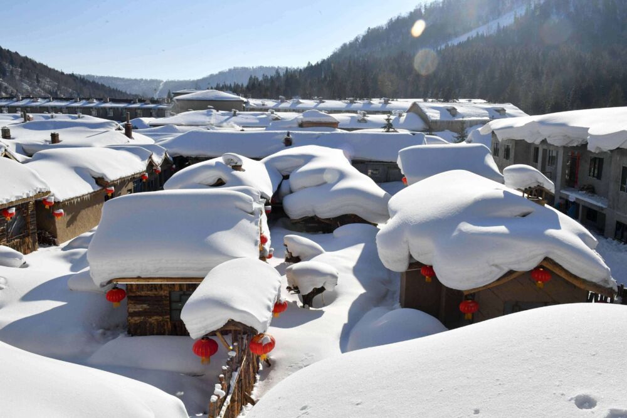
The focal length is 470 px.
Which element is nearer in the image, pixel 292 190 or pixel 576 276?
pixel 576 276

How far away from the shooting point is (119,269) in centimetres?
1127

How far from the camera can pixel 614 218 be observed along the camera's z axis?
63.8ft

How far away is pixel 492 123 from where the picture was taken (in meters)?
31.3

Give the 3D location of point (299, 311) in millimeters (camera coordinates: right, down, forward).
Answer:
(-425, 3079, 14086)

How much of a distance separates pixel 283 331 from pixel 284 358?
48.9 inches

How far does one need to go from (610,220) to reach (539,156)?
8.50 metres

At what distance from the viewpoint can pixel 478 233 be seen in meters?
10.4

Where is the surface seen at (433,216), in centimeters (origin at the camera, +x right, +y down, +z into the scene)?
(297, 19, 1158)

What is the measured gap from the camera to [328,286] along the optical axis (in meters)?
14.5

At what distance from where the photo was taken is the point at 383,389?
13.8 ft

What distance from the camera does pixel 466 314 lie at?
37.5 feet

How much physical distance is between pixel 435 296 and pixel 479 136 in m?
34.7

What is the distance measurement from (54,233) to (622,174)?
75.4ft

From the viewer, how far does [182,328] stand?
12.0 m

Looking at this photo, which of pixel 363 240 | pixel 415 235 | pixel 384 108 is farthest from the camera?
pixel 384 108

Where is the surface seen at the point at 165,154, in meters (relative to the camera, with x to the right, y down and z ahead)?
(-9.21, -3.39, 29.05)

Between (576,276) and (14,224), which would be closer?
(576,276)

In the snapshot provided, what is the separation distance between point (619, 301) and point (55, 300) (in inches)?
592

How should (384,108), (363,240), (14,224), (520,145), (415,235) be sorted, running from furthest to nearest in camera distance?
(384,108), (520,145), (363,240), (14,224), (415,235)

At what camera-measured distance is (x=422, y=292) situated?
12953mm

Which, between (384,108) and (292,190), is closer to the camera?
(292,190)

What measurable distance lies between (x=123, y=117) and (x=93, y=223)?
5845 cm
